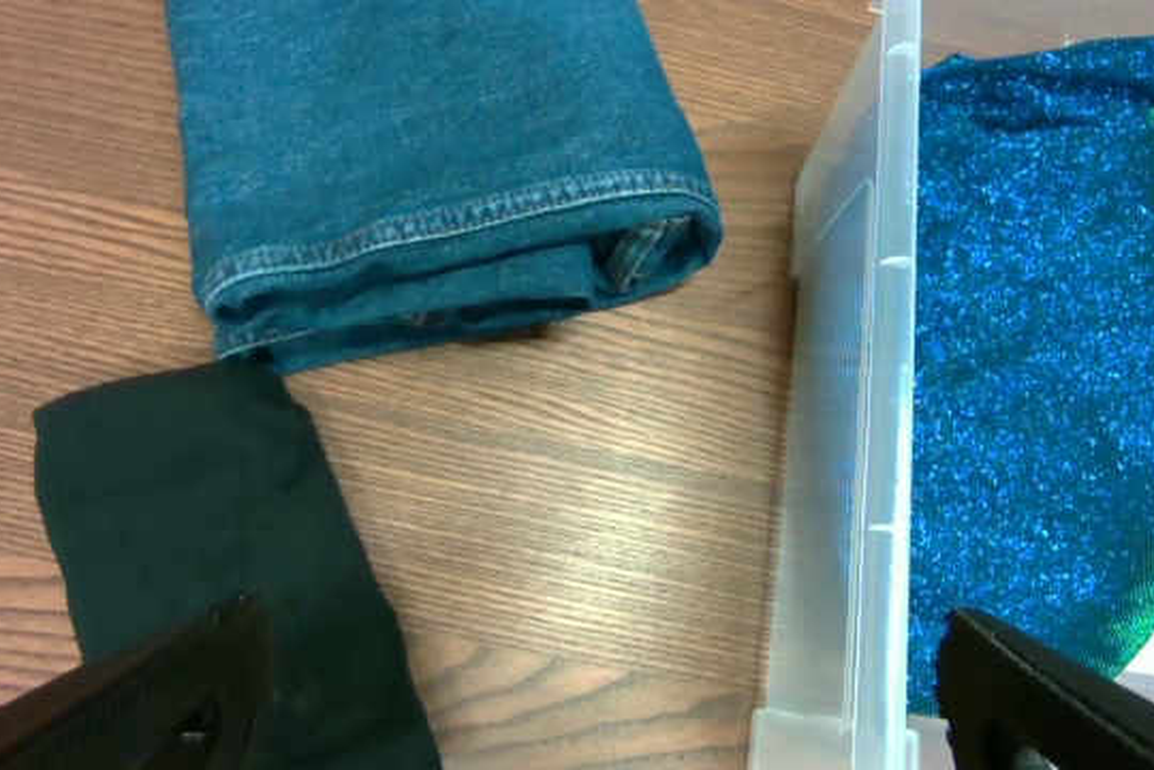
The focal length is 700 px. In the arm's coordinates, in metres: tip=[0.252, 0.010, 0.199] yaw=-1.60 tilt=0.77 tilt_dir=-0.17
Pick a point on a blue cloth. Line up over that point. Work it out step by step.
Blue cloth: at (449, 191)
Going straight down, the gripper lands at: (532, 611)
Gap right in the image ≈ -0.040 m
Gap up in the image ≈ 0.154 m
Image right, in the arm's axes = (cos(yaw), sin(yaw)) = (cos(-1.60), sin(-1.60)) = (-0.029, -1.000)
Image up, in the arm's axes = (-sin(yaw), cos(yaw)) = (1.000, -0.029)
Move = gap right · image right + gap up · image up = -0.040 · (-0.029, -1.000) + 0.154 · (1.000, -0.029) = (0.155, 0.036) m
Target = tip + move = (0.252, 0.010) + (0.155, 0.036) = (0.407, 0.046) m
Distance to move = √(0.155² + 0.036²) = 0.159 m
Lined up already (within 0.02 m)? 0.159 ≥ 0.02, so no
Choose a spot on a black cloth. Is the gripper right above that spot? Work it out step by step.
Black cloth: at (193, 505)
Going straight down, the gripper lands at: (532, 611)
Gap right in the image ≈ -0.128 m
Gap up in the image ≈ 0.037 m
Image right, in the arm's axes = (cos(yaw), sin(yaw)) = (cos(-1.60), sin(-1.60)) = (-0.029, -1.000)
Image up, in the arm's axes = (-sin(yaw), cos(yaw)) = (1.000, -0.029)
Move = gap right · image right + gap up · image up = -0.128 · (-0.029, -1.000) + 0.037 · (1.000, -0.029) = (0.041, 0.127) m
Target = tip + move = (0.252, 0.010) + (0.041, 0.127) = (0.293, 0.137) m
Distance to move = √(0.041² + 0.127²) = 0.133 m
Lined up (within 0.02 m)? 0.133 ≥ 0.02, so no
